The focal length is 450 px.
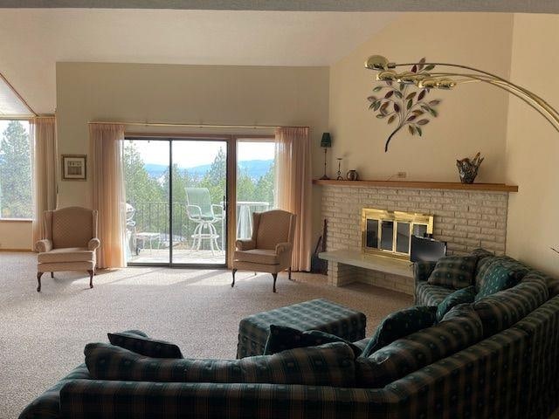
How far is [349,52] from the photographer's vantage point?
6.33 meters

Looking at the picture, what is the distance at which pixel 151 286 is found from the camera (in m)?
5.79

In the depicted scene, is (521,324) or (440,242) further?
(440,242)

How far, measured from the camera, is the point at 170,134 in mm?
6723

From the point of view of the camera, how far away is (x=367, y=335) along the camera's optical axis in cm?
417

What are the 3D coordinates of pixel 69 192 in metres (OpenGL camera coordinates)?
(-3.13, 0.25, -6.73)

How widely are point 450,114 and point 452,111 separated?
0.05 meters

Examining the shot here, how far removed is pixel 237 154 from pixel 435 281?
3.63m

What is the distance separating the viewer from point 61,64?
6.54m

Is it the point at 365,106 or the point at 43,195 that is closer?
the point at 365,106

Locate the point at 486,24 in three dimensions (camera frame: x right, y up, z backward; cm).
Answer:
(224, 200, -487)

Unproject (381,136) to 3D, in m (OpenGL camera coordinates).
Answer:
(1.35, 0.97, -5.98)

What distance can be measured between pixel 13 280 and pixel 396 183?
16.9 feet

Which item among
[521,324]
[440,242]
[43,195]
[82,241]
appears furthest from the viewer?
[43,195]

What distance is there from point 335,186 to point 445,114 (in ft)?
6.09

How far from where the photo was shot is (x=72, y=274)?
634cm

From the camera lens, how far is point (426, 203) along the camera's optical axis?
5453 millimetres

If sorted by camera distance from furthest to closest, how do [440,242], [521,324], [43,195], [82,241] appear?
[43,195], [82,241], [440,242], [521,324]

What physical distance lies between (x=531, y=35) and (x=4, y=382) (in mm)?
5338

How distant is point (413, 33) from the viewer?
18.3 ft

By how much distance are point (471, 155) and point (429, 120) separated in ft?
2.24

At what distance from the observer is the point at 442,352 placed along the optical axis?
209 centimetres
